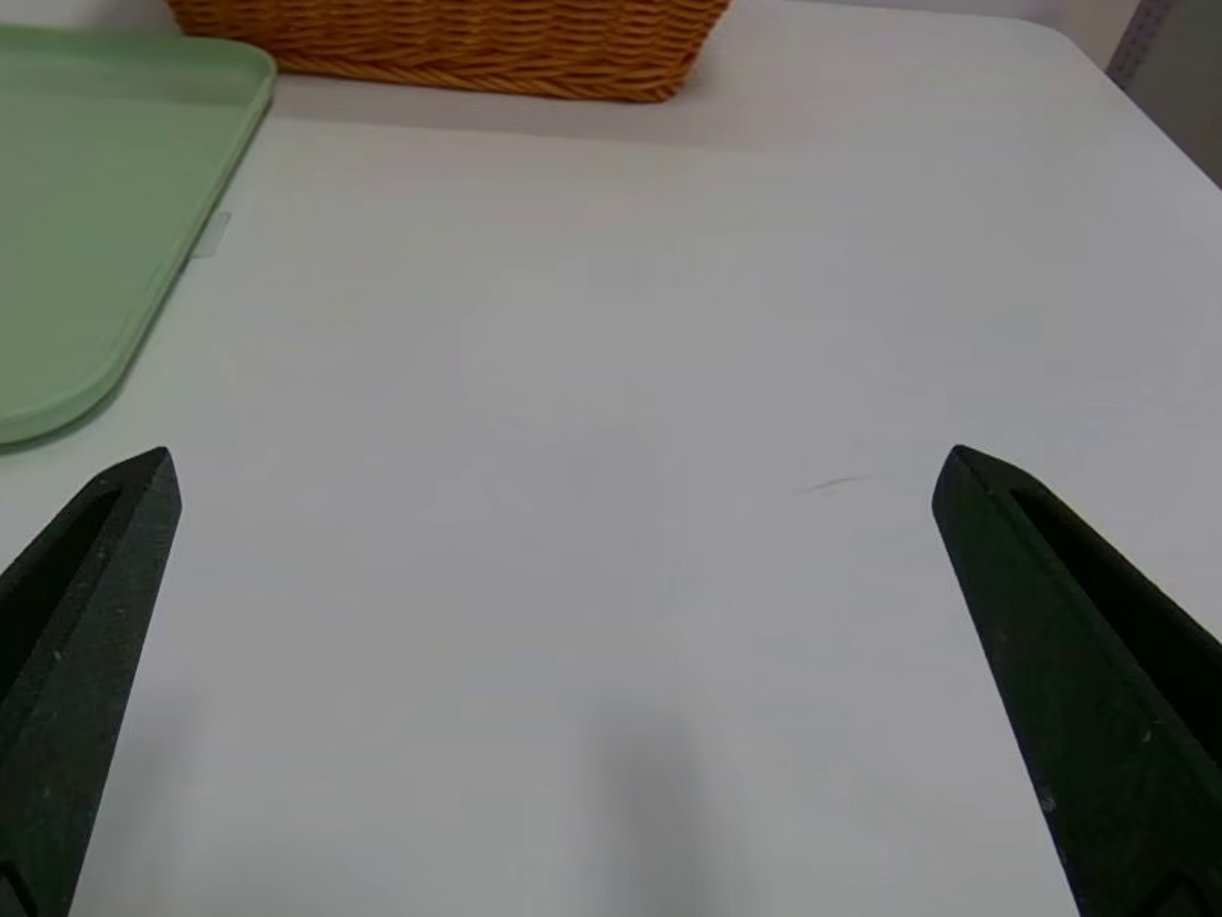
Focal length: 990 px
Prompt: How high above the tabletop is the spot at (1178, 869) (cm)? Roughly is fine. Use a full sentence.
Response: Relative to the tabletop, the height of the spot at (1178, 869) is 11cm.

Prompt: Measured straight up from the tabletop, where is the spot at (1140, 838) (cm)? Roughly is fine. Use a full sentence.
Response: Relative to the tabletop, the height of the spot at (1140, 838) is 10cm.

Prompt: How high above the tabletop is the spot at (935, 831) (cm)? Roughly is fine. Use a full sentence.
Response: Measured up from the tabletop, the spot at (935, 831) is at 0cm.

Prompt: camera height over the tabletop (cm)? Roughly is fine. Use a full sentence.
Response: The lens's height over the tabletop is 17cm.

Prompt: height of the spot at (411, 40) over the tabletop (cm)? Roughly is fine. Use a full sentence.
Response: Measured up from the tabletop, the spot at (411, 40) is at 2cm.

